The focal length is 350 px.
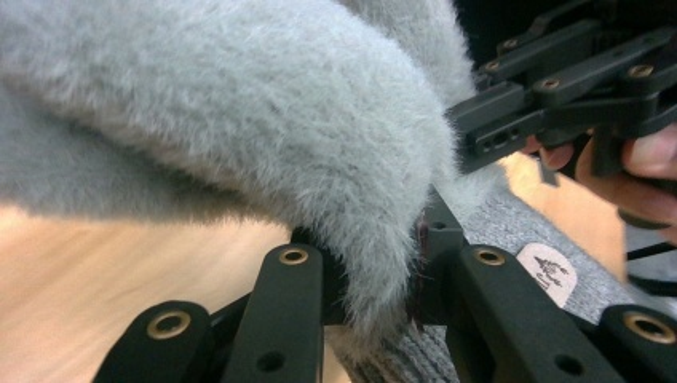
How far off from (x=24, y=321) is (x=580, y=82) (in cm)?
30.6

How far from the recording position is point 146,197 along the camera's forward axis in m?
0.082

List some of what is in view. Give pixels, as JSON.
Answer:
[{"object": "small label", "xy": [546, 273]}]

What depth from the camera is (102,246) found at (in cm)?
24.9

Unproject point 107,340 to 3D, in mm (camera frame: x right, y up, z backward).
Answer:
(-142, -92, -212)

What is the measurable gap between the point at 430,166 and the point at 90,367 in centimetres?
22.9

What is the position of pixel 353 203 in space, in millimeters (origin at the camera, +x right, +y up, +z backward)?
(3, -2, -74)

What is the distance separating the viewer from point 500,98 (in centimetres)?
11.0

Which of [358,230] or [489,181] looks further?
[489,181]

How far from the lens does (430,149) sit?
91 millimetres

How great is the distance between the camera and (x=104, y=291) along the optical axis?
23.0 cm

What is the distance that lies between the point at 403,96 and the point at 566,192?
0.417 metres

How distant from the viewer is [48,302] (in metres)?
0.218

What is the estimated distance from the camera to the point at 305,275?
65 millimetres

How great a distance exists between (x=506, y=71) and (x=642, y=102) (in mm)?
53

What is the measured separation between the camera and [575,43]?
0.140 metres

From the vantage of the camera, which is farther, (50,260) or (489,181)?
(50,260)

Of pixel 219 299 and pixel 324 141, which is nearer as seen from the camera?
pixel 324 141
